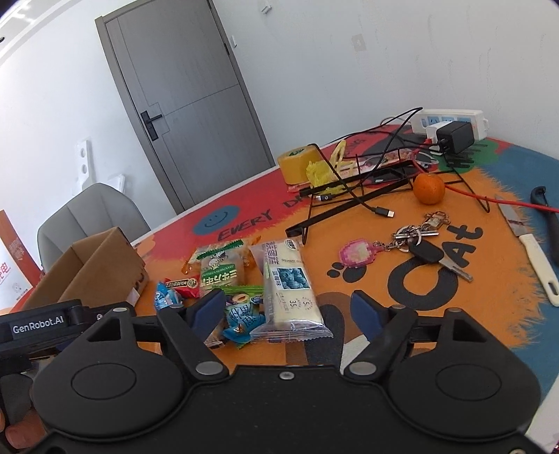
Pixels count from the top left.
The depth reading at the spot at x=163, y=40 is 1.34 meters.
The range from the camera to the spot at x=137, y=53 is 1.30 meters.
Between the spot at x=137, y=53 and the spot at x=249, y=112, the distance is 1.01 meters.
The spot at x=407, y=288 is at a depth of 0.21 meters.
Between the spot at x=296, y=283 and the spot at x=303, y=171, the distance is 0.27 meters.
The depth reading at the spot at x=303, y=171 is 0.45 meters.
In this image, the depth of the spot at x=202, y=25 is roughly 1.40 meters.
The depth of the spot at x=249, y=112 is 1.83 meters.
